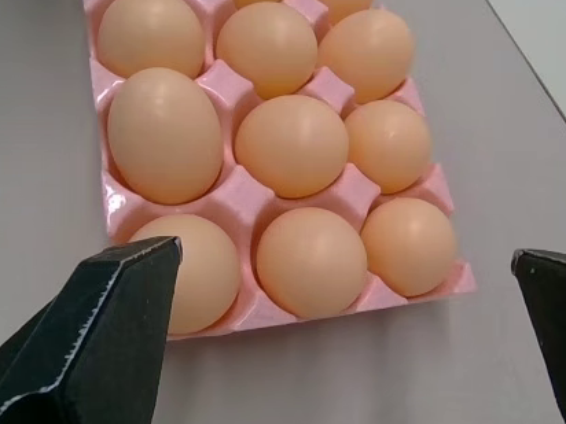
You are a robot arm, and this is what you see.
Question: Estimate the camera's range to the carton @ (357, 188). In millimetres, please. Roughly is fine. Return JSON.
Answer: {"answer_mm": 209}

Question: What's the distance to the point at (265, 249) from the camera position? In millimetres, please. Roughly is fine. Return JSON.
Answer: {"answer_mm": 188}

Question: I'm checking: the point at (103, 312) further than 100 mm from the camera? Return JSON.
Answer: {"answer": false}

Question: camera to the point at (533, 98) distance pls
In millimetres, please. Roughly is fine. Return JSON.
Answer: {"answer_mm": 324}

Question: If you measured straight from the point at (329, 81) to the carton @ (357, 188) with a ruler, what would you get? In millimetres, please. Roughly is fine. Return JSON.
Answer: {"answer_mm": 50}

